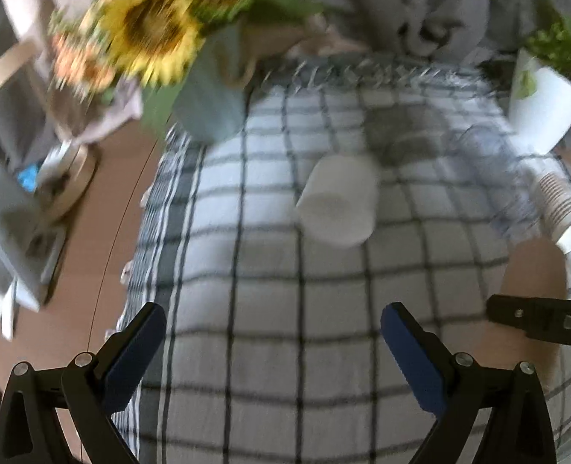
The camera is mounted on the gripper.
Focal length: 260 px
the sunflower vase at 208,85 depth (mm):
263
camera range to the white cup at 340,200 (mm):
198
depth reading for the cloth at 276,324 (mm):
213
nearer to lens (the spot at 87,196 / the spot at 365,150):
spot at 365,150
